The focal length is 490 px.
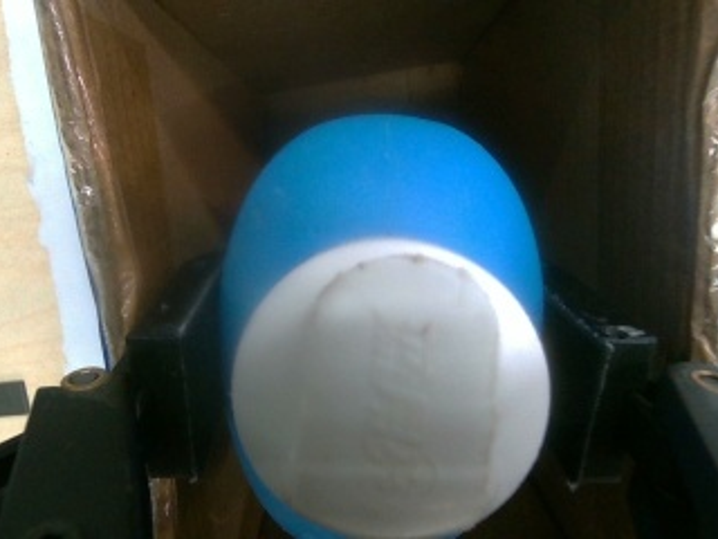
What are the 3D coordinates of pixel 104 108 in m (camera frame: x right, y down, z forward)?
(-0.042, -0.026, 0.076)

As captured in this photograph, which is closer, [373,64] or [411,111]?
[373,64]

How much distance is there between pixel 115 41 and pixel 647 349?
99 mm

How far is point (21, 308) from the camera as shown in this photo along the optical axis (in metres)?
0.25

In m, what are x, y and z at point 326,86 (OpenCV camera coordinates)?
(-0.015, -0.084, 0.222)

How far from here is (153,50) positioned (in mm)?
99

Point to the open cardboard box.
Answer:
(135, 169)

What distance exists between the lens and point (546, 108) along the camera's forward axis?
13.3 centimetres

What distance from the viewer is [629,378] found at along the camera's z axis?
2.91 inches

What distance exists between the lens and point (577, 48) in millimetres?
114

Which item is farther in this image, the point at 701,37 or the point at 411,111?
the point at 411,111

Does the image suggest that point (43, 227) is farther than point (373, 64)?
Yes

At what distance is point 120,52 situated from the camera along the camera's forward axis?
0.08 m

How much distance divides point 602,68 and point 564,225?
37 mm

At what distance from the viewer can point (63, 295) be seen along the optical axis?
0.787 ft

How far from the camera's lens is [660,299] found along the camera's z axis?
77 millimetres

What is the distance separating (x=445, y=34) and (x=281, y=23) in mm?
68
